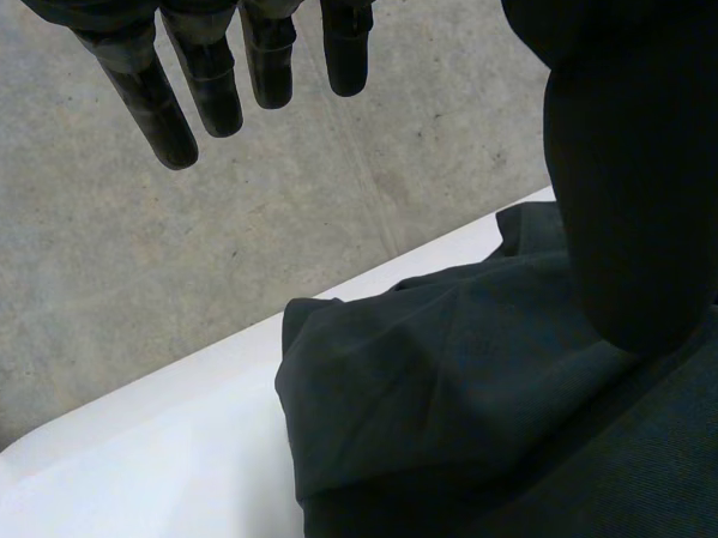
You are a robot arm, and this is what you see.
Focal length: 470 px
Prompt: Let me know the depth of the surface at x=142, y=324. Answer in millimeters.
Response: Maybe 610 mm.

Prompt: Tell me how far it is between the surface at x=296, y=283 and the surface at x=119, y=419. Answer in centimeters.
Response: I get 27.2 cm.

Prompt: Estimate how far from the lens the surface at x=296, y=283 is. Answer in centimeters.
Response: Roughly 66.1 cm from the viewpoint.

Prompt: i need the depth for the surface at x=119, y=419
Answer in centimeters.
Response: The depth is 50.5 cm.

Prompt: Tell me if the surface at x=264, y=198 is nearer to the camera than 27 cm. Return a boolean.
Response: False

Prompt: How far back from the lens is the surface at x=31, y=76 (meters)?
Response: Its depth is about 0.536 m.

